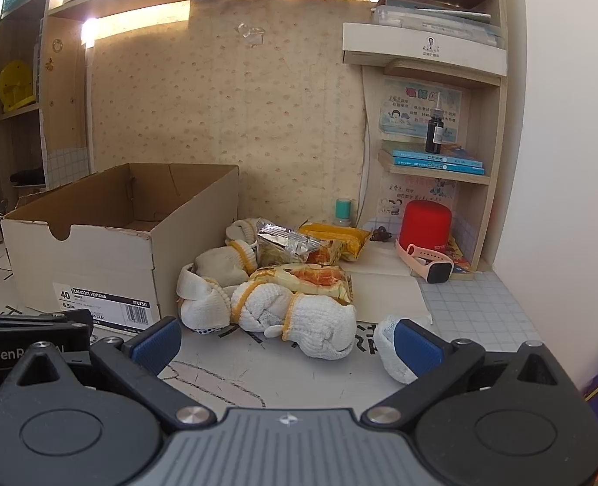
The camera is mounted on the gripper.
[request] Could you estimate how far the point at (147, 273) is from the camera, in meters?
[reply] 0.266
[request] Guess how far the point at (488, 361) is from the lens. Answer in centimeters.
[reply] 7.7
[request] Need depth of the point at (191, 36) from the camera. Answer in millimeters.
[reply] 496
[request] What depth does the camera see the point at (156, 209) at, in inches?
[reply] 23.0
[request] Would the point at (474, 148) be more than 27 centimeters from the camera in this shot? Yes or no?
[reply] Yes.
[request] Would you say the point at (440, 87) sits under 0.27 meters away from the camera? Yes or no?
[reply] No.
